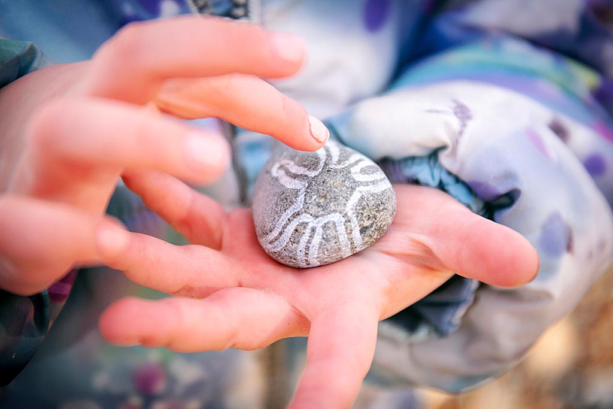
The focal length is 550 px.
In the real world, how wide is the gray rock?
A) 2.7 centimeters
B) 4.0 centimeters
B
What's the camera's distance to the gray rock?
A) 7.5 centimeters
B) 3.8 centimeters
C) 1.9 centimeters
D) 15.1 centimeters
D
